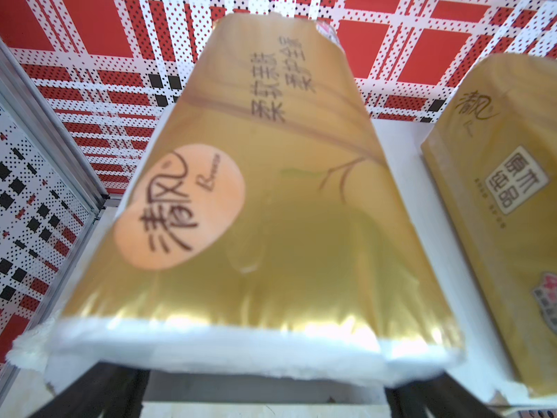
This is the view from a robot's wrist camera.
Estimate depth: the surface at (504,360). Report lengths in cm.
~11.7 cm
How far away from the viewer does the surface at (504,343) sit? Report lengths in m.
~0.122 m
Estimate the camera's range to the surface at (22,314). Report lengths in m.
~0.405 m
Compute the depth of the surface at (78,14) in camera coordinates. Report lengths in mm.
~296 mm
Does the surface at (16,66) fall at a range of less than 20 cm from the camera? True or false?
false
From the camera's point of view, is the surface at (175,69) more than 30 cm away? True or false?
true
